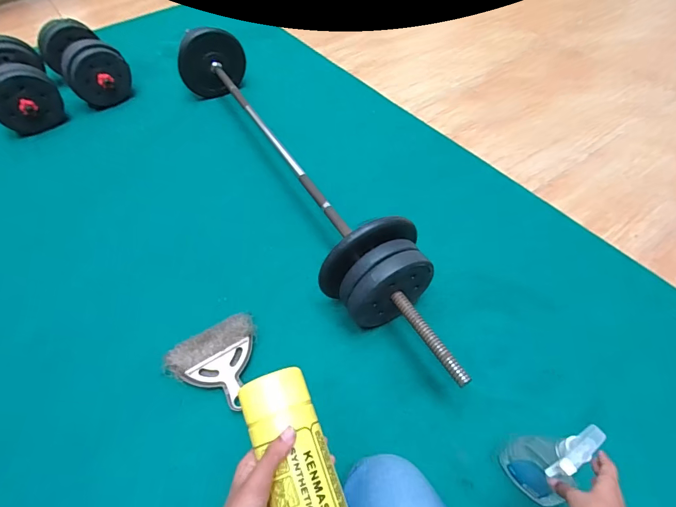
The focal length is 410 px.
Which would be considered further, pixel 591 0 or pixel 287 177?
pixel 591 0

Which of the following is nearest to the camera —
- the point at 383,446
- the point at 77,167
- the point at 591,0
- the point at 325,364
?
the point at 383,446

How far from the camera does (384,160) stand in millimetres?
1178

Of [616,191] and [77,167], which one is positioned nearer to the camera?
[616,191]

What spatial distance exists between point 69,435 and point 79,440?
2.5 centimetres

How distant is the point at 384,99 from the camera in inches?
52.69

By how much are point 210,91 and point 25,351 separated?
0.88 meters

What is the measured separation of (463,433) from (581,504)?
25.3cm

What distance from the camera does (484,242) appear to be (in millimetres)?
975

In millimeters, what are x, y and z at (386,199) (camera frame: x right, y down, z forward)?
(127, -142, 1080)

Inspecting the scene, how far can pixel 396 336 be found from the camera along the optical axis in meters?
0.83

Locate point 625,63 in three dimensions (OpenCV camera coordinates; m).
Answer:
(1.008, -0.667, 1.449)

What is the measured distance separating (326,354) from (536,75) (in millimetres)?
1257

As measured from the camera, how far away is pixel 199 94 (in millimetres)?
1300

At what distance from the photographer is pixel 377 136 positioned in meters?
1.23

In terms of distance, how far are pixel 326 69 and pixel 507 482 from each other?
1.33m

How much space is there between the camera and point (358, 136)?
4.049 feet

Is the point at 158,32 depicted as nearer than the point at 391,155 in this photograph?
No

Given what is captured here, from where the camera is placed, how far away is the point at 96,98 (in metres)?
1.28

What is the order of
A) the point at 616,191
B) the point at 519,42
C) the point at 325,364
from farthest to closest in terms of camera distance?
the point at 519,42 > the point at 616,191 > the point at 325,364

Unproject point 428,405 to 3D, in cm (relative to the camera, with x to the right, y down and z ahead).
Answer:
(16.2, 27.2, 74.2)

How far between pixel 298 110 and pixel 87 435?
1.02 m

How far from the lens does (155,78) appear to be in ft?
4.64
